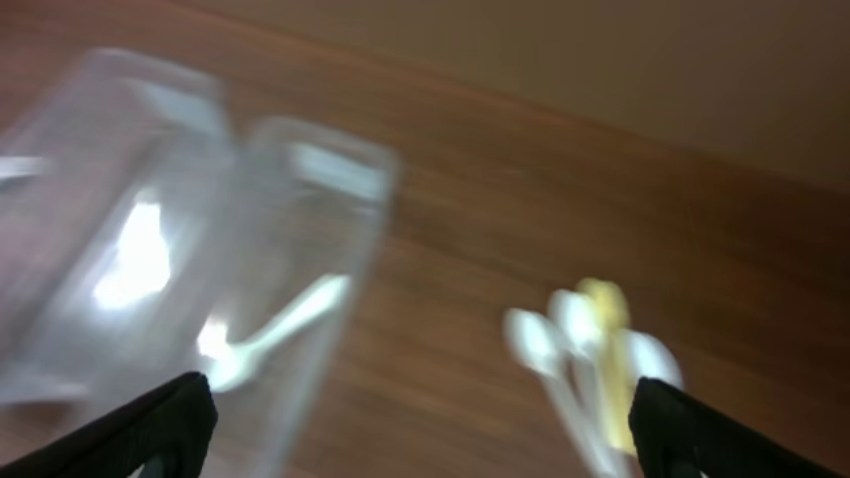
the white spoon near x=234, y=360 range from camera - 396 mm.
the white spoon near x=234, y=360 offset from gripper (L/R) - 174 mm to the left.
